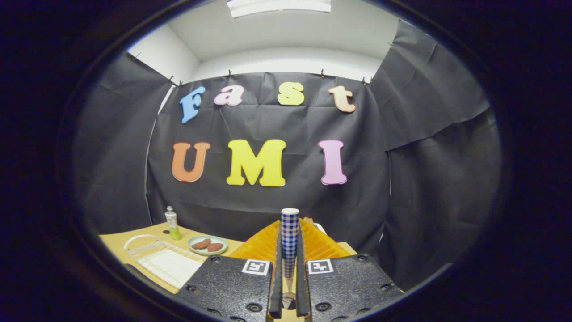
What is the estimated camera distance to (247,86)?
0.94 metres

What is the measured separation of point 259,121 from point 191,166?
0.58 metres

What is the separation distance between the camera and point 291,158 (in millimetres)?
865

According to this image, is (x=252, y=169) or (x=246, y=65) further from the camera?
(x=246, y=65)

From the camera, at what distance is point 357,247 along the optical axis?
768 mm

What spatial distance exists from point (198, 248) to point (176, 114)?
1.14 metres

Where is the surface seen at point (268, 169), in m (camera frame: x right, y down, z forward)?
(-0.127, 0.028, 0.842)

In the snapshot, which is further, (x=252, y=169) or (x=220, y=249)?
(x=252, y=169)

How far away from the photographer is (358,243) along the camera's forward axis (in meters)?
0.77

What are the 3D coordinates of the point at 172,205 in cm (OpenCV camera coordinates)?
(-84.9, 33.8, 72.9)

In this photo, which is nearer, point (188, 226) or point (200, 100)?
point (188, 226)

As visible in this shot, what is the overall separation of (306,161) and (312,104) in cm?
49.0

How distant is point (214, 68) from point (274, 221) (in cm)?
170.5

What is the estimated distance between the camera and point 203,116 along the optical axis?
870 millimetres

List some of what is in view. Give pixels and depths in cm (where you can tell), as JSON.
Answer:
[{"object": "pale plate", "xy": [207, 244], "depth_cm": 51.2}, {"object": "desk", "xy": [134, 241]}, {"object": "small bottle", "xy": [172, 223]}, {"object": "orange basket", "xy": [272, 243]}, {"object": "clear dish rack", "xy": [163, 259]}]

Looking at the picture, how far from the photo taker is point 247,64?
3.342 feet

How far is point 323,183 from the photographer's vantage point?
2.755ft

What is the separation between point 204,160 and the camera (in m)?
0.82
